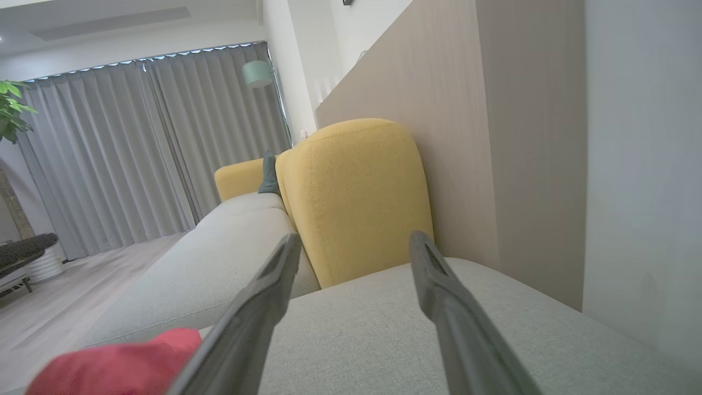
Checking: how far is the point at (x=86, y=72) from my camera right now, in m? 2.932 metres
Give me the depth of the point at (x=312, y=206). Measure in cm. 60.8 centimetres
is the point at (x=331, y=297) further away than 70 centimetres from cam nope
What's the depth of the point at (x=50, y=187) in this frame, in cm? 300.7 centimetres
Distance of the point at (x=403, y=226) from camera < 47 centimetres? nope
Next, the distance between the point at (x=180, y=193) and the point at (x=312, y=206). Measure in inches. 138.2 inches
